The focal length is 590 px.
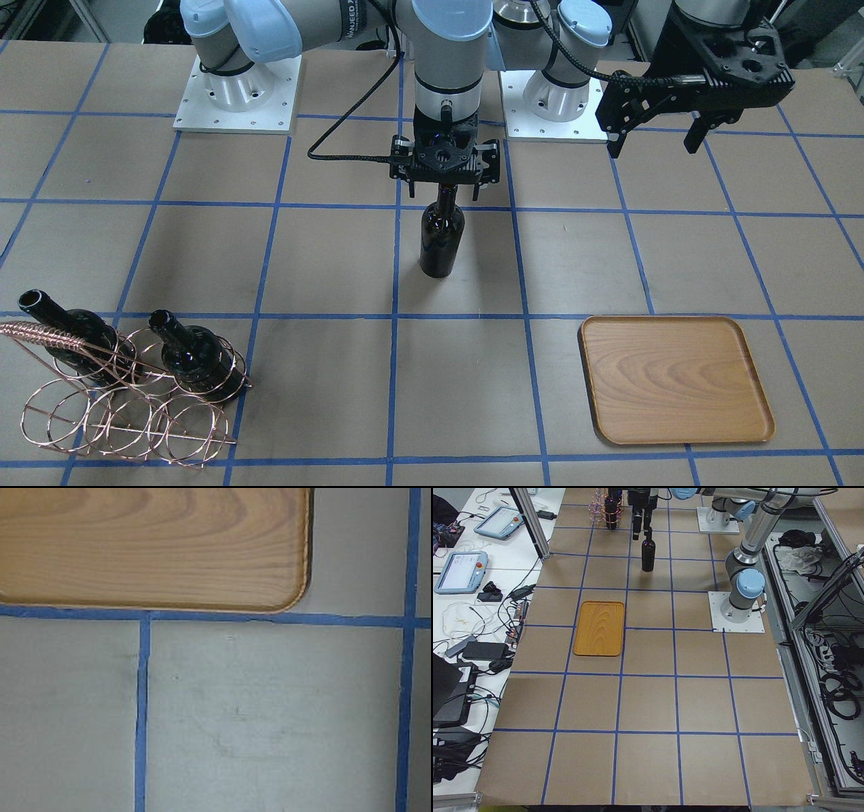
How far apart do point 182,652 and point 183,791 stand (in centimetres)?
13.0

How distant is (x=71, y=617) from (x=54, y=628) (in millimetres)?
19

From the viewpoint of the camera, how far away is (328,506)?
0.514 metres

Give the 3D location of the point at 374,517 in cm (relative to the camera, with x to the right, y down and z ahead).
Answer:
(14.0, -11.7, 50.6)

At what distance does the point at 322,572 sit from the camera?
0.519 m

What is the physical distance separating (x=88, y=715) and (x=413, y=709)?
30.2 centimetres

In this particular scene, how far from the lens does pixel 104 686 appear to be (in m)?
0.568

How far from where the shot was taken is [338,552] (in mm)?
515

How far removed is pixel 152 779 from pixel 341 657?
211mm

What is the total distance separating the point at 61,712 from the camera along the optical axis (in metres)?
0.579

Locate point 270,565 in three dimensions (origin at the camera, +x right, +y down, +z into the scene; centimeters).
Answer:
(4.9, -7.7, 52.6)

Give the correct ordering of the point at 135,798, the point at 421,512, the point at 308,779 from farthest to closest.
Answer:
1. the point at 135,798
2. the point at 308,779
3. the point at 421,512

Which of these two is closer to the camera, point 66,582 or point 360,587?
point 360,587

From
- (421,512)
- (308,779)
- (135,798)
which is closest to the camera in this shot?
(421,512)

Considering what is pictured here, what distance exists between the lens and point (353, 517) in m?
0.510

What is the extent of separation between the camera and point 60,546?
565 mm

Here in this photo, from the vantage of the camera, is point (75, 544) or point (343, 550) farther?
point (75, 544)

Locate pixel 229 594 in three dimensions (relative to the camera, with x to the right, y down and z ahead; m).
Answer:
(0.013, -0.051, 0.536)

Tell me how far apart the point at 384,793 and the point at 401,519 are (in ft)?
0.811

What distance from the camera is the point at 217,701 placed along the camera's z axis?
0.547 m

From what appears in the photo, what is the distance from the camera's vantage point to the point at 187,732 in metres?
0.555

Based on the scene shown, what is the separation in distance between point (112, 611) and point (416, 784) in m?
0.320

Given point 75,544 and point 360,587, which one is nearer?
point 360,587
